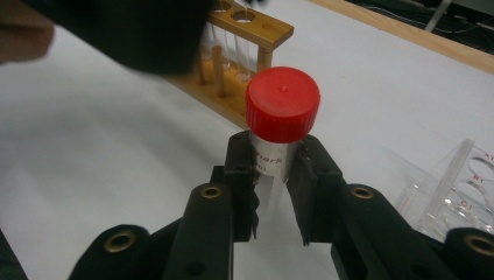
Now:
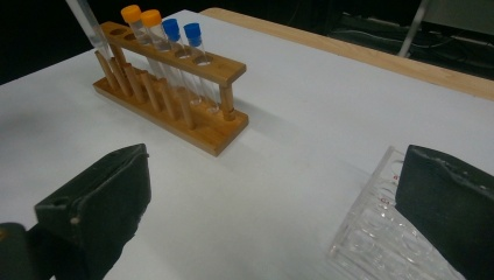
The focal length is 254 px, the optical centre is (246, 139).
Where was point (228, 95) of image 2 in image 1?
[267, 60]
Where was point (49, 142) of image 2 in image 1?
[57, 97]
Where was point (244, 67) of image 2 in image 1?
[292, 30]
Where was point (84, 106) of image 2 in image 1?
[95, 59]
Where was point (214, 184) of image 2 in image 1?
hidden
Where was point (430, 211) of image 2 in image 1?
on the gripper
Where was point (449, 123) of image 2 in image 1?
out of view
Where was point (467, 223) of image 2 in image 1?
on the gripper
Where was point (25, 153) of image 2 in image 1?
[29, 106]
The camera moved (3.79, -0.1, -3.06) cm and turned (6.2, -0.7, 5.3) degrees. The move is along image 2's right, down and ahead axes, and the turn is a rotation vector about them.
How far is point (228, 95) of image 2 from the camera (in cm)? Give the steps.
Same point in image 1: (267, 60)
Lens distortion: small
Corrected for the turn = (267, 60) rotated by (-6.2, 0.7, -5.3) degrees = (264, 87)
Disparity in x = 264 - 228 = 36 px
Pixels from centre = 264 - 246 = 18 px
Depth = (focal length * move right - pixels from centre * move ahead) / disparity = (254 * 3.79 - 18 * (-3.06)) / 36 = (962.66 - (-55.08)) / 36 = 1017.74 / 36 = 28.3 cm
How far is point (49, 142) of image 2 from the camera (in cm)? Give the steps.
Same point in image 1: (57, 97)
Lens distortion: small
Corrected for the turn = (57, 97) rotated by (-6.2, 0.7, -5.3) degrees = (62, 142)
Disparity in x = 62 - 49 = 13 px
Pixels from centre = 62 - 246 = -184 px
Depth = (focal length * move right - pixels from centre * move ahead) / disparity = (254 * 3.79 - (-184) * (-3.06)) / 13 = (962.66 - 563.04) / 13 = 399.62 / 13 = 30.7 cm
